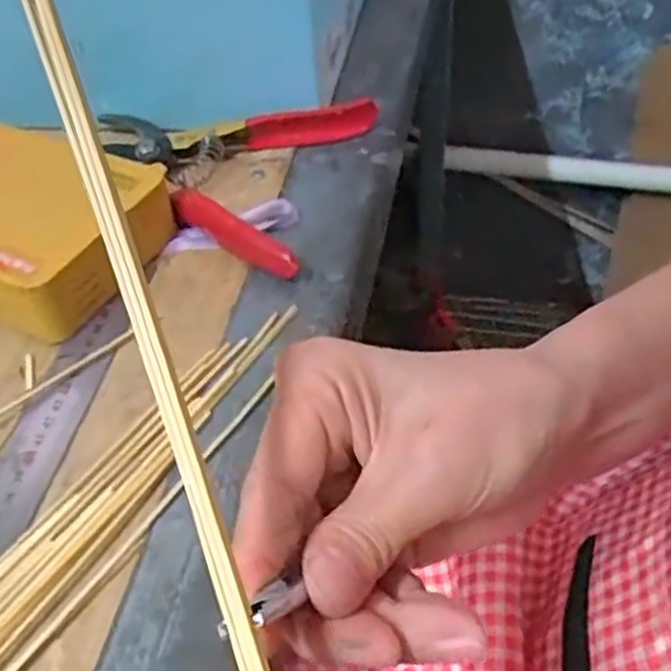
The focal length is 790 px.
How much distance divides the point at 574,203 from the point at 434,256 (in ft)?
0.681

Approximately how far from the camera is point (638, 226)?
1.153 m

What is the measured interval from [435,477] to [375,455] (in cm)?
1.9

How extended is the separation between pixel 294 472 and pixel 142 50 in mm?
350

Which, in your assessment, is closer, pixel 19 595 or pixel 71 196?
pixel 19 595

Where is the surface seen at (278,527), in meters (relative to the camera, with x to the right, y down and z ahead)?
(-0.015, 0.049, 0.198)

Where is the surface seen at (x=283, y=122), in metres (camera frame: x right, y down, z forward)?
(-0.033, -0.128, 0.479)

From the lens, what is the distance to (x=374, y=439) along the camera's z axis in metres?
0.222

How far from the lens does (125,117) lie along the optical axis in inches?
20.04

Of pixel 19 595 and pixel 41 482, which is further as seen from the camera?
pixel 41 482

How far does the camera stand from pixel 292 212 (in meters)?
0.445

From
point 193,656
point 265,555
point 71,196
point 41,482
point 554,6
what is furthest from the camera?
point 554,6

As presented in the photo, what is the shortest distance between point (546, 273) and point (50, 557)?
1.030m

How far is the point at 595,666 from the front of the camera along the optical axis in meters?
0.310

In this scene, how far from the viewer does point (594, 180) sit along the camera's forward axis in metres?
1.109

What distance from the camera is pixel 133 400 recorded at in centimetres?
36.2

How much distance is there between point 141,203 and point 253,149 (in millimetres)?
109

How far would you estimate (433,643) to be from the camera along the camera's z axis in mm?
194

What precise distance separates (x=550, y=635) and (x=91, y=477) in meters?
0.209

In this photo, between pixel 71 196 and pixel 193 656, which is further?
pixel 71 196

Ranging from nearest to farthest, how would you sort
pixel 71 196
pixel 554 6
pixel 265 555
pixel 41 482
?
pixel 265 555
pixel 41 482
pixel 71 196
pixel 554 6

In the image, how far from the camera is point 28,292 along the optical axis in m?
0.360

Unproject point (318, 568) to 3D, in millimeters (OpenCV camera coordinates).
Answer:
(-4, 56, 190)
